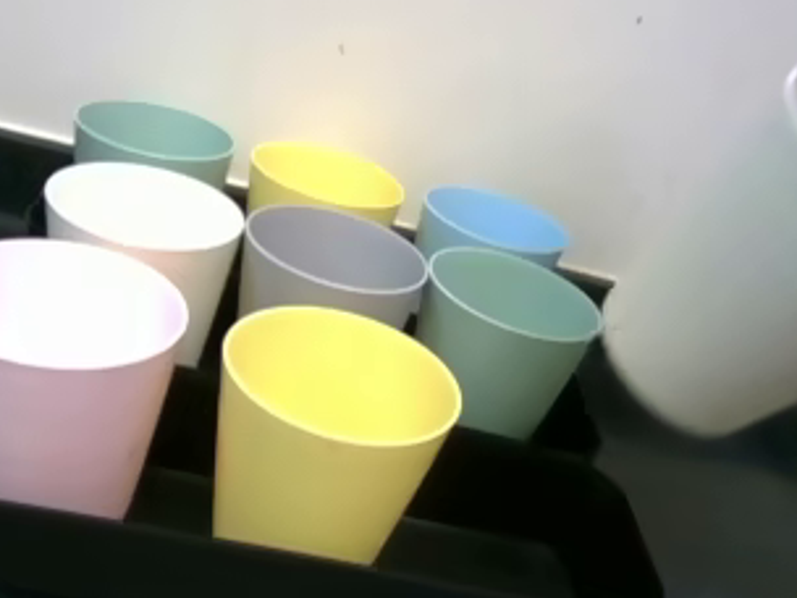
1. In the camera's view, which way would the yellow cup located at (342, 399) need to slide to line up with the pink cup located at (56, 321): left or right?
left
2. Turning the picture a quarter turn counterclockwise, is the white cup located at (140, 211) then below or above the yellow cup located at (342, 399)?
below
